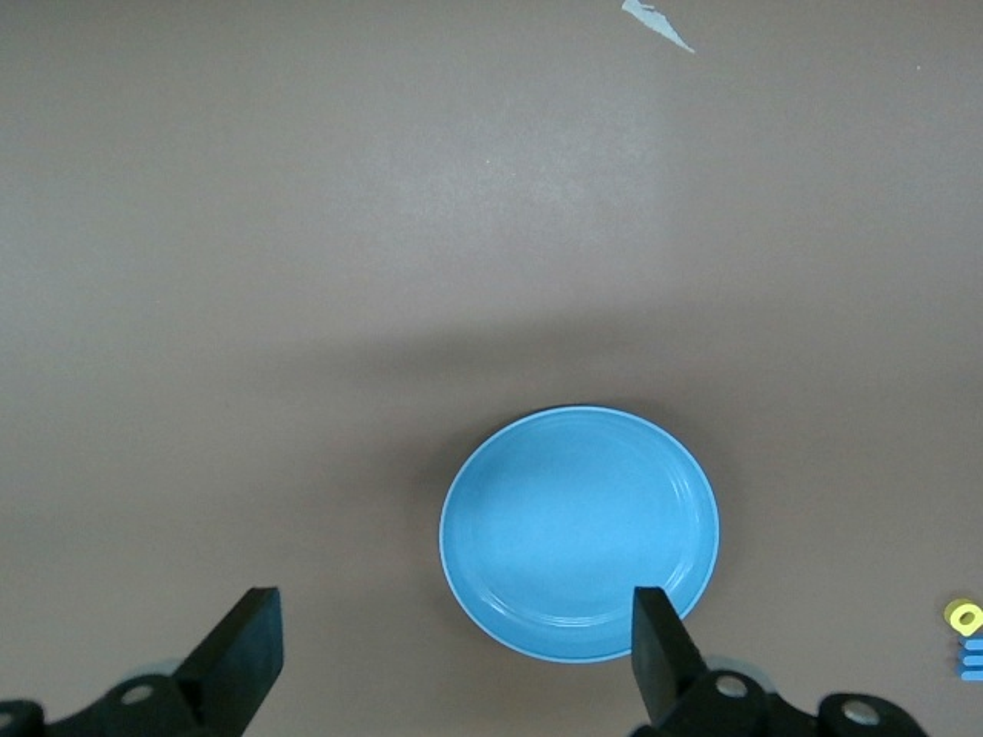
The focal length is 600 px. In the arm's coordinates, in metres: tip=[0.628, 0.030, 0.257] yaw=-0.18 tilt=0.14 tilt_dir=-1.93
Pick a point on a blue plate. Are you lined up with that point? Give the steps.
Blue plate: pixel (581, 505)
Spot straight below the gripper: (490, 378)
Gap right in the image ~ 0.064 m
Gap up in the image ~ -0.094 m
Image right, in the arm's axes = (cos(yaw), sin(yaw)) = (cos(-0.18), sin(-0.18)) = (0.984, -0.179)
Image up, in the arm's axes = (-sin(yaw), cos(yaw)) = (0.179, 0.984)
Move = gap right * image right + gap up * image up = 0.064 * (0.984, -0.179) + (-0.094) * (0.179, 0.984) = (0.046, -0.104) m
Goal = tip + move = (0.628, 0.030) + (0.046, -0.104) = (0.674, -0.074) m
Distance to move = sqrt(0.046**2 + (-0.104)**2) = 0.114 m
Lined up (within 0.02 m)? 0.114 >= 0.02, so no
